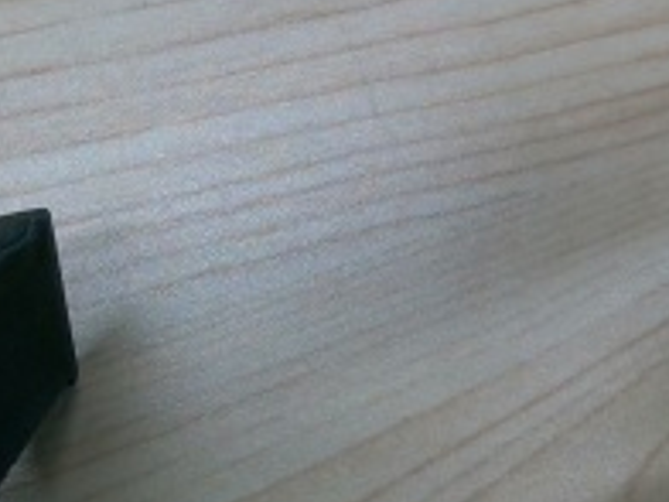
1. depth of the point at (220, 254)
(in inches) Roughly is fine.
~5 in
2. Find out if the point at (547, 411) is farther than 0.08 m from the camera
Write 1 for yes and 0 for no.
1
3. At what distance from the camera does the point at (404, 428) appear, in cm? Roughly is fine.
~11 cm
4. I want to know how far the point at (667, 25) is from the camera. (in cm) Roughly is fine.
~13 cm
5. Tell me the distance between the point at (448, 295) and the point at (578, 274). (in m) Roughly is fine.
~0.02 m
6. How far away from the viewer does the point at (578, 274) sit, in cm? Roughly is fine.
~11 cm
